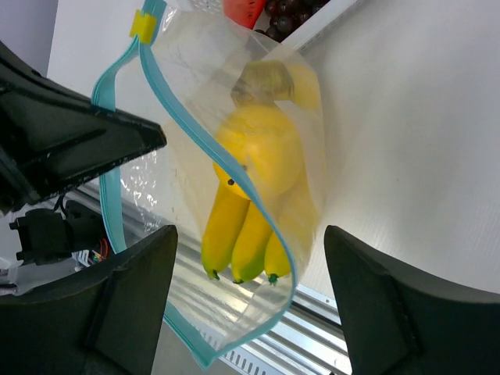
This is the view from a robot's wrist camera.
Judging by the camera image, is 'the gripper is not to the right of the dark round fruit at <285, 23>' true or false? true
Which way should the gripper move sideways to back away from the dark round fruit at <285, 23>, left or right, from the camera's view? left
